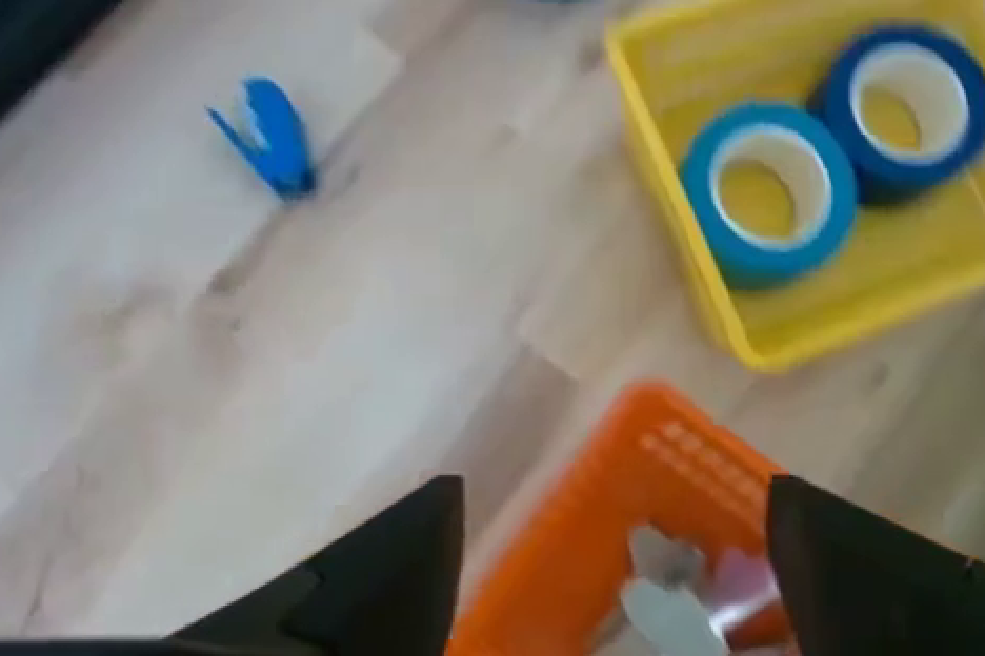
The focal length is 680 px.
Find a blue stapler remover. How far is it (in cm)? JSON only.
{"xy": [274, 148], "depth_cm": 23.1}
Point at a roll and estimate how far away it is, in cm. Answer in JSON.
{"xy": [771, 135], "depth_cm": 23.3}
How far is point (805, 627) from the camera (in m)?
0.09
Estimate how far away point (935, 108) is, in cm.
24.4
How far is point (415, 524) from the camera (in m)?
0.09
